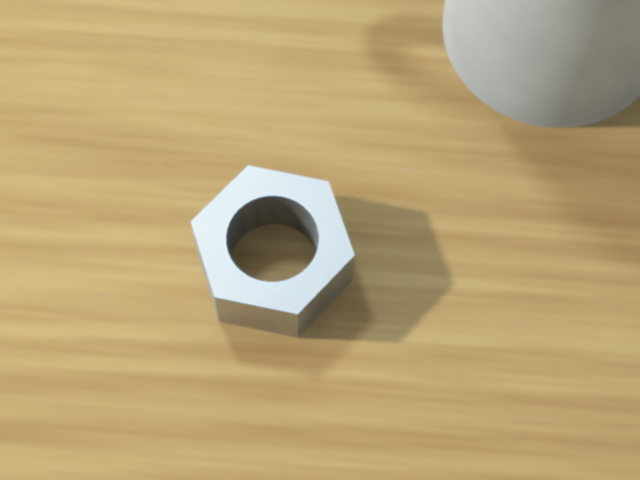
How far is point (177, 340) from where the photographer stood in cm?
39.7

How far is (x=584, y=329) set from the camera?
39.9cm

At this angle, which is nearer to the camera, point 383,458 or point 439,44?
point 383,458

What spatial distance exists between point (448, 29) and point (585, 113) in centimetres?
4.6

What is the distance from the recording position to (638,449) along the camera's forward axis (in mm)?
387

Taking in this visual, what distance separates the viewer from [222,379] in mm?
393

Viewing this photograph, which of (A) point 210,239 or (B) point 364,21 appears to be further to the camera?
(B) point 364,21

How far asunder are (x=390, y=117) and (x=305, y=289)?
0.068 meters

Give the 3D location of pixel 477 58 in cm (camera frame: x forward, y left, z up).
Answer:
(40.8, -4.4, 5.1)

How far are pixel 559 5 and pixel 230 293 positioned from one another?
0.365 ft

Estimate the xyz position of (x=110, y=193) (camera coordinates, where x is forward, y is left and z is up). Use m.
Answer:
(0.413, 0.059, 0.013)

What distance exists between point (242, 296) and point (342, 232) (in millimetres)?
32

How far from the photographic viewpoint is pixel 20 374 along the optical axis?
393mm

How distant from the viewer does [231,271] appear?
0.383 metres

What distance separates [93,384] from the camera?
0.392 m

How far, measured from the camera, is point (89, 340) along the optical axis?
39.7cm

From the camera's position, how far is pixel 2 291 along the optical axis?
402mm

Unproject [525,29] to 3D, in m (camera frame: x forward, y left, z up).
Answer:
(0.378, -0.053, 0.055)

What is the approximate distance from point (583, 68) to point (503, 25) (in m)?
0.025

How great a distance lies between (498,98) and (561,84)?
24mm

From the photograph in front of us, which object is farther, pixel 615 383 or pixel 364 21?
pixel 364 21
